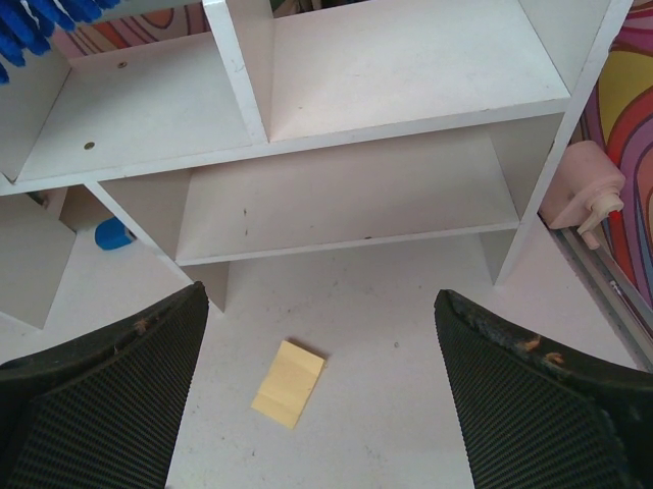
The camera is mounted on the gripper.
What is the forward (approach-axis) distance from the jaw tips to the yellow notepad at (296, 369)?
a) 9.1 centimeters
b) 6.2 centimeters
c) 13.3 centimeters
a) 9.1 centimeters
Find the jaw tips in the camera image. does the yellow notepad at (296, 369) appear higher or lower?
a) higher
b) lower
b) lower
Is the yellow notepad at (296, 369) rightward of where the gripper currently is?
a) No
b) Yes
a) No
